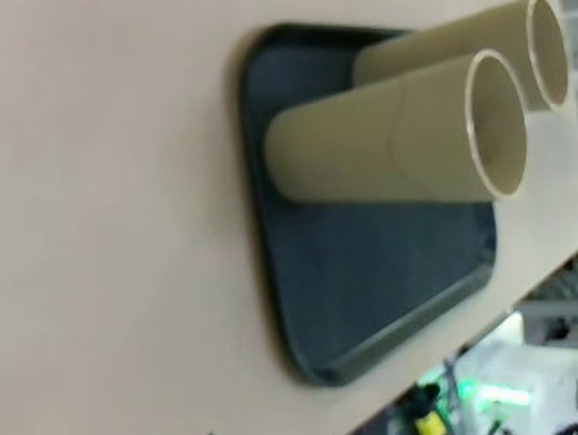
(1) How far does the camera sit from the point at (489, 17)?
A: 87 centimeters
B: 43 centimeters
Solution: B
(2) Estimate how far from the lens the point at (369, 210) is.
A: 112 centimeters
B: 24 centimeters
C: 52 centimeters
Solution: C
(3) Which one is more distant from the lens: the point at (376, 285) or the point at (442, 401)?
A: the point at (376, 285)
B: the point at (442, 401)
Solution: B
(4) Find the depth of the point at (93, 11).
A: 20 centimeters
B: 34 centimeters
C: 11 centimeters
D: 60 centimeters
Solution: B
(5) the depth at the point at (534, 242)?
A: 226 centimeters
B: 78 centimeters
C: 159 centimeters
D: 111 centimeters
Solution: B
(6) camera to the point at (314, 4) distance pls
A: 26 centimeters
B: 49 centimeters
Solution: B
(7) Say how far the point at (369, 210) is from the point at (376, 285).
A: 6 centimeters
B: 2 centimeters
C: 4 centimeters
D: 1 centimeter
Solution: A
(8) Distance between the point at (314, 4) and the point at (534, 242) please
A: 46 centimeters
B: 72 centimeters
Solution: A
